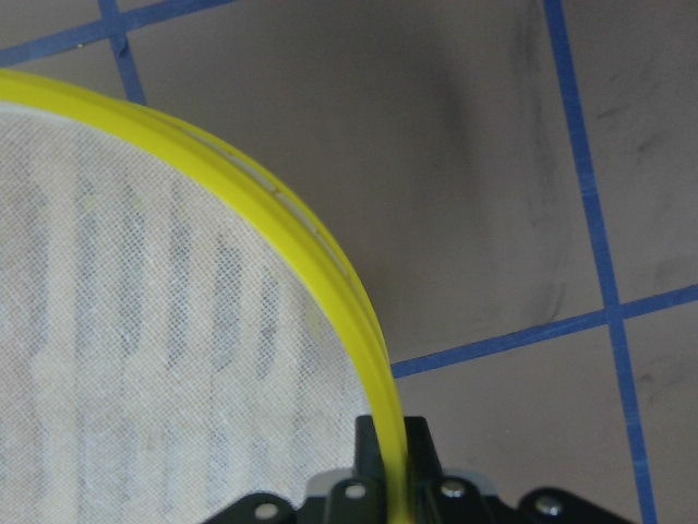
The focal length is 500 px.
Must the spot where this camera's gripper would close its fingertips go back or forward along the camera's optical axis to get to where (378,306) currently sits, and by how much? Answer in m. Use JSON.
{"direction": "forward", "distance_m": 0.147}

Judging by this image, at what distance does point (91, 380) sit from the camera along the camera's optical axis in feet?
0.510

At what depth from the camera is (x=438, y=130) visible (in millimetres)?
291

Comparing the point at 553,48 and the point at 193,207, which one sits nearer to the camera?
the point at 193,207

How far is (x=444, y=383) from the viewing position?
315mm

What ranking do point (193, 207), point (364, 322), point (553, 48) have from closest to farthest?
point (364, 322), point (193, 207), point (553, 48)

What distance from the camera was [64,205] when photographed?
5.63 inches

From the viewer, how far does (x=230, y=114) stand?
0.287m

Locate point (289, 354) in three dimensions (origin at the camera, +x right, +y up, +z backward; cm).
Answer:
(-2.0, -2.9, -15.2)

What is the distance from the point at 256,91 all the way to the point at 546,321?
220 millimetres

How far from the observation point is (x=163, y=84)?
0.931 ft

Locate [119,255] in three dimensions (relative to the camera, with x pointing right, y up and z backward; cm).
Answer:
(-6.9, 0.1, -14.7)

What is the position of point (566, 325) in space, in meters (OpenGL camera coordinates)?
(0.130, -0.041, -0.310)

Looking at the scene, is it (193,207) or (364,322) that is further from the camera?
(193,207)

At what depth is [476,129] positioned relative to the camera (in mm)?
291

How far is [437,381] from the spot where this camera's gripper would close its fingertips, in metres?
0.161

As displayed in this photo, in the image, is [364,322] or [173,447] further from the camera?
[173,447]

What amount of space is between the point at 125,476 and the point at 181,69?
0.215 meters

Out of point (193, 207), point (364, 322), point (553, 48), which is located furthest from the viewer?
point (553, 48)

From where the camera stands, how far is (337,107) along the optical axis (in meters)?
0.288

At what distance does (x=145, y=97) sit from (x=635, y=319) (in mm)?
320

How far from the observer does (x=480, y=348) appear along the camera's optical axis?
0.312 meters

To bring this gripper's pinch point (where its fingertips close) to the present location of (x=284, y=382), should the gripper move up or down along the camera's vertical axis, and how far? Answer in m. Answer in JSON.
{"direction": "up", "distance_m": 0.022}

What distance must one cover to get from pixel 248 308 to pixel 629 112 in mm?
257

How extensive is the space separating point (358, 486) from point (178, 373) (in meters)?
0.070

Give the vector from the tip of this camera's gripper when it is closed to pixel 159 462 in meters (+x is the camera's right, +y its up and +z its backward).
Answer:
(-0.074, -0.006, -0.002)

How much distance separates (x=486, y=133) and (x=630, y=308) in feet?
0.460
